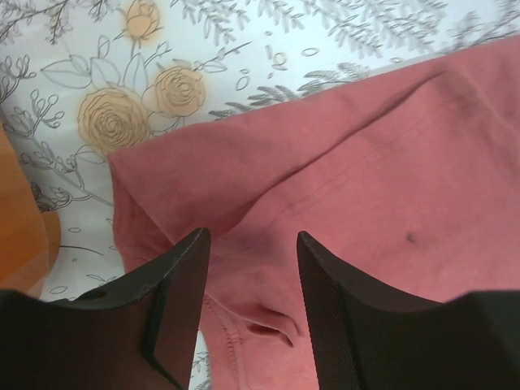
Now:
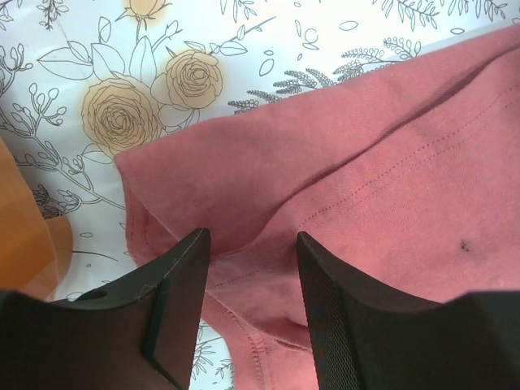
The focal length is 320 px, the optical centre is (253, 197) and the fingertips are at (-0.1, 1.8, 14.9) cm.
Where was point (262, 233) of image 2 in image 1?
[238, 225]
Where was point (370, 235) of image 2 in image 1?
[332, 228]
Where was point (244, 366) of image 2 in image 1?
[220, 358]
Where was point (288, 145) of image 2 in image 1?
[260, 147]
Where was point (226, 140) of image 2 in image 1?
[207, 141]
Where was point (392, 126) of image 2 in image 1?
[346, 133]
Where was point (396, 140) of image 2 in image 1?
[350, 145]
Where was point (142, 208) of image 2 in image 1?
[130, 202]
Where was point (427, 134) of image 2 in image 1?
[375, 140]
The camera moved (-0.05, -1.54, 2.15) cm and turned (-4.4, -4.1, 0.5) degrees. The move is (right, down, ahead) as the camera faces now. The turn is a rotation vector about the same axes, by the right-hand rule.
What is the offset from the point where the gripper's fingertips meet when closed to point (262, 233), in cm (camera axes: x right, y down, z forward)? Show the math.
Match in image 1: (238, 225)
Lens distortion: small
With the camera's turn undone = (238, 225) rotated by (4.4, 4.1, -0.5) degrees = (261, 200)
Parallax in y = 200 - 233 = -33 px
Pixels from centre = 200 - 197 = 3 px
Depth = (focal length × move down - pixels from centre × move ahead) / parallax = (320 × (-1.54) - 3 × 2.15) / (-33) = (-492.8 - 6.45) / (-33) = -499.25 / (-33) = 15.1 cm
Right of the camera = (x - centre x) × depth / focal length = (262 - 253) × 15.1 / 320 = 0.4 cm
Down from the camera = (y - centre y) × depth / focal length = (233 - 197) × 15.1 / 320 = 1.7 cm
Offset = (right, down, depth) - fingertips = (0.4, 1.7, 15.1) - (-0.1, 1.8, 14.9) = (0.5, -0.1, 0.2) cm
Between the fingers? yes
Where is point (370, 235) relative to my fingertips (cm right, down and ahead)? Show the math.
Match in image 1: (332, 228)
Lens distortion: small
With the camera's turn undone = (332, 228) rotated by (4.4, 4.1, -0.5) degrees = (357, 203)
Parallax in y = 203 - 235 = -32 px
Pixels from centre = 203 - 197 = 6 px
Depth = (focal length × move down - pixels from centre × move ahead) / parallax = (320 × (-1.54) - 6 × 2.15) / (-32) = (-492.8 - 12.9) / (-32) = -505.7 / (-32) = 15.8 cm
Right of the camera = (x - centre x) × depth / focal length = (370 - 253) × 15.8 / 320 = 5.8 cm
Down from the camera = (y - centre y) × depth / focal length = (235 - 197) × 15.8 / 320 = 1.9 cm
Offset = (right, down, depth) - fingertips = (5.8, 1.9, 15.8) - (-0.1, 1.8, 14.9) = (5.9, 0.1, 0.9) cm
Between the fingers? no
